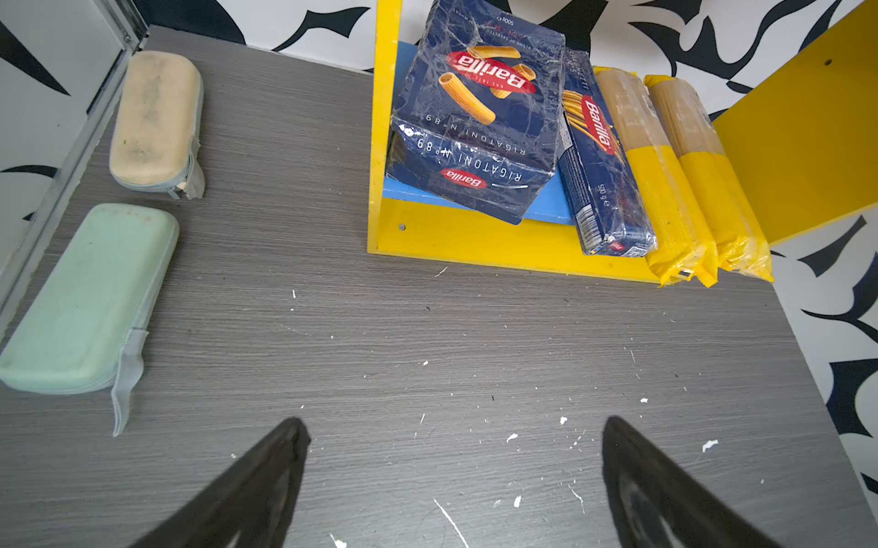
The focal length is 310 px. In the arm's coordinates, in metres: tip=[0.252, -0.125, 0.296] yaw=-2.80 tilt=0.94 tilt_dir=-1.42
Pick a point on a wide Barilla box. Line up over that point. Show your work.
Wide Barilla box: pixel (477, 105)
Spot straight below the gripper: (382, 426)
Error right in the image ≈ 0.046 m
Error up in the image ≈ 0.239 m
Image right, in the arm's axes = (cos(yaw), sin(yaw)) = (cos(-2.80), sin(-2.80)) = (-0.942, -0.335)
Image up, in the arm's axes = (-sin(yaw), cos(yaw)) = (0.335, -0.942)
Move = error right · image right + error up · image up = 0.046 · (-0.942, -0.335) + 0.239 · (0.335, -0.942) = (0.037, -0.241) m
New position = tip + move = (0.252, -0.125) + (0.037, -0.241) = (0.289, -0.366) m
Length of the move = √(0.037² + (-0.241)²) = 0.244 m
Already lined up (within 0.02 m)? 0.244 ≥ 0.02, so no
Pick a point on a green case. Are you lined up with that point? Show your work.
Green case: pixel (96, 282)
Spot straight below the gripper: (382, 426)
Error right in the image ≈ -0.276 m
Error up in the image ≈ 0.116 m
Image right, in the arm's axes = (cos(yaw), sin(yaw)) = (cos(-2.80), sin(-2.80)) = (-0.942, -0.335)
Image up, in the arm's axes = (-sin(yaw), cos(yaw)) = (0.335, -0.942)
Move = error right · image right + error up · image up = -0.276 · (-0.942, -0.335) + 0.116 · (0.335, -0.942) = (0.299, -0.017) m
New position = tip + move = (0.252, -0.125) + (0.299, -0.017) = (0.551, -0.142) m
Length of the move = √(0.299² + (-0.017)²) = 0.299 m
Lined up (within 0.02 m)? 0.299 ≥ 0.02, so no
